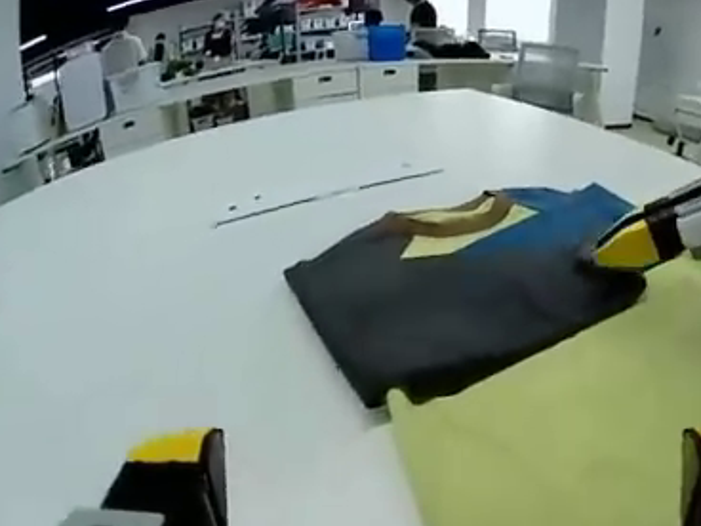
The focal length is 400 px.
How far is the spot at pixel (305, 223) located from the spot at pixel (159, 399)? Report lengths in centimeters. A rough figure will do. About 23 cm, straight-line.
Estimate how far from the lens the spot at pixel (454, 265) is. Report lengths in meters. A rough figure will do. Maybe 0.30 m.
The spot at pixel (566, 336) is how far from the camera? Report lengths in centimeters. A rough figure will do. Its depth is about 23 cm.
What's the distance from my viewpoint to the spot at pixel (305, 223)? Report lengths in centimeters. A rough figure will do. It's roughly 41 cm from the lens.
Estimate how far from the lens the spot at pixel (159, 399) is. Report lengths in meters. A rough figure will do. About 0.23 m from the camera.
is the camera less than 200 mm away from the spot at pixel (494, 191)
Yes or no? no
